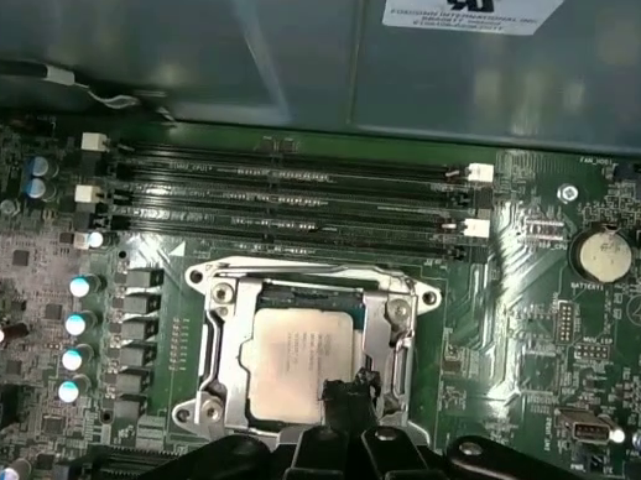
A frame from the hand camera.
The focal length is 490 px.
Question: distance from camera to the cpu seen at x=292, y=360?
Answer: 19.0 centimeters

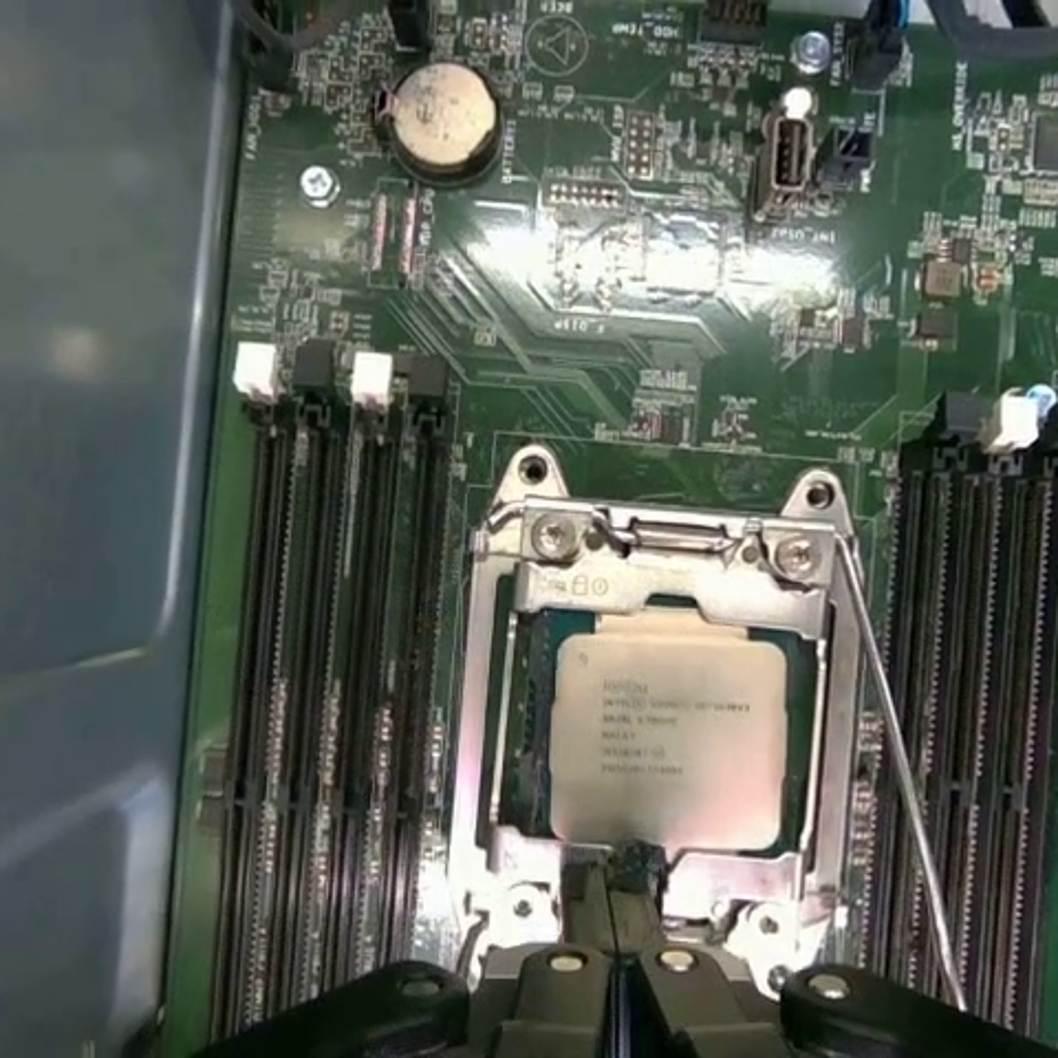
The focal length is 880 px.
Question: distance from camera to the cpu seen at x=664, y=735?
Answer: 16.1 centimeters

